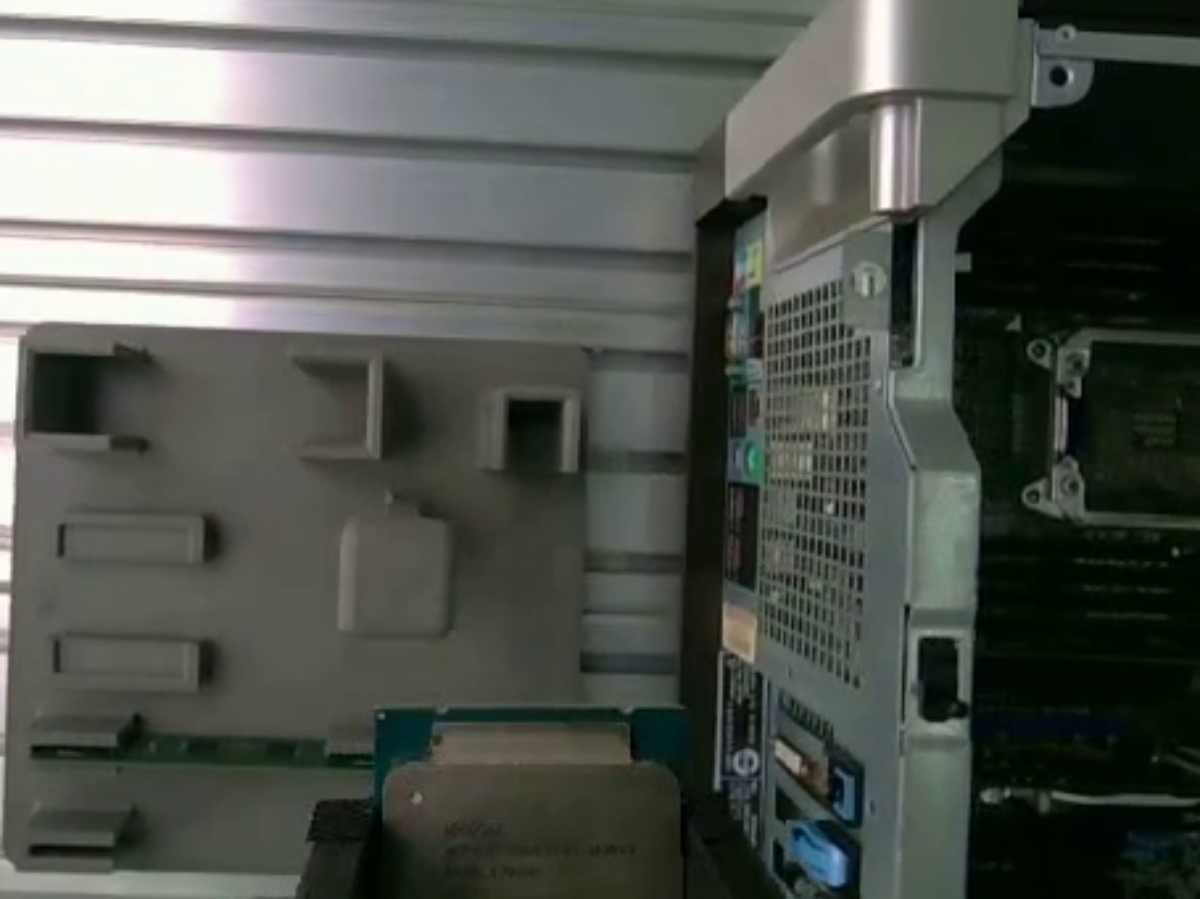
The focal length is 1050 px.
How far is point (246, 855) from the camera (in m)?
0.40
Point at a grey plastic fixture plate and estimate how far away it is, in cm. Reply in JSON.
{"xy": [156, 686], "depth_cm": 38.7}
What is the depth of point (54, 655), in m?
0.39
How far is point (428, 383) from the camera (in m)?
0.41
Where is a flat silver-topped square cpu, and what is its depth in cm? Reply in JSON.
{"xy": [528, 884], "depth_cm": 14.7}
